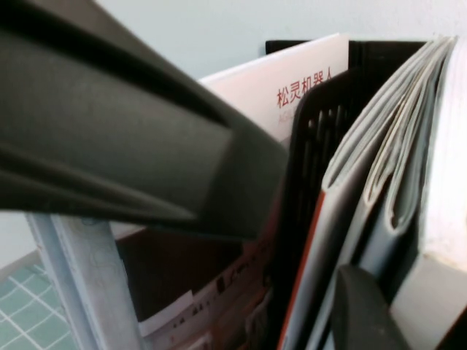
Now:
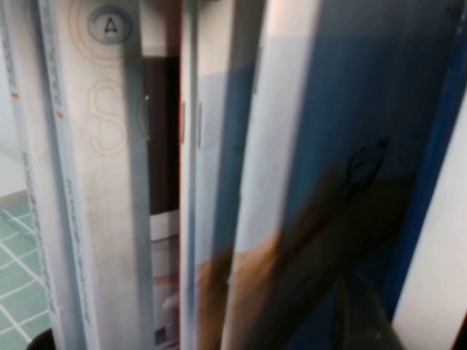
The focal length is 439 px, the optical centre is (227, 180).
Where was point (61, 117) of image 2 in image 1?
[74, 271]
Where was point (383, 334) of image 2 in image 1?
on the gripper
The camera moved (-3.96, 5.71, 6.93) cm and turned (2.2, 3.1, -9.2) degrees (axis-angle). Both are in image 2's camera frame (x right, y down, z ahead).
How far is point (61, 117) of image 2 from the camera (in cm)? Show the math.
In image 1: (74, 271)
Lens distortion: small
Corrected for the turn = (74, 271) rotated by (-2.2, -3.1, 9.2) degrees = (31, 262)
Shift in y = 262 − 117 = 145 px
Pixels from centre = 262 − 180 = 82 px
Depth = (focal length × move down − pixels from centre × move ahead) ÷ shift = (439 × 5.71 − 82 × 6.93) ÷ 145 = (2506.69 − 568.26) ÷ 145 = 1938.43 ÷ 145 = 13.4 cm
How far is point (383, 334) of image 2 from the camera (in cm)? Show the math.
In image 1: it moves with the camera, so can't triangulate
Depth ≈ 8.2 cm
